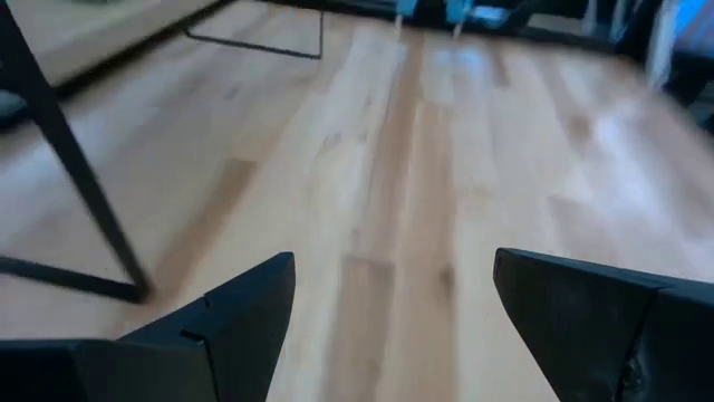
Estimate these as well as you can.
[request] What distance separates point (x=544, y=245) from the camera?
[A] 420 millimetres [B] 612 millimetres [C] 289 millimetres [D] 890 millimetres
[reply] C
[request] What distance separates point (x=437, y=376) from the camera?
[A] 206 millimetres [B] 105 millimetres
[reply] A
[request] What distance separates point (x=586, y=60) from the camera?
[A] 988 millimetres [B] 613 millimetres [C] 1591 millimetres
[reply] B
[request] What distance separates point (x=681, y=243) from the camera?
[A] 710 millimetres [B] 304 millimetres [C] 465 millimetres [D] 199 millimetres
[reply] B
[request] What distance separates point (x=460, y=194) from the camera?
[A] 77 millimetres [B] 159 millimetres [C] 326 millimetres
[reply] C
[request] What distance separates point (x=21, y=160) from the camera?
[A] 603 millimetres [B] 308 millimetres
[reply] B
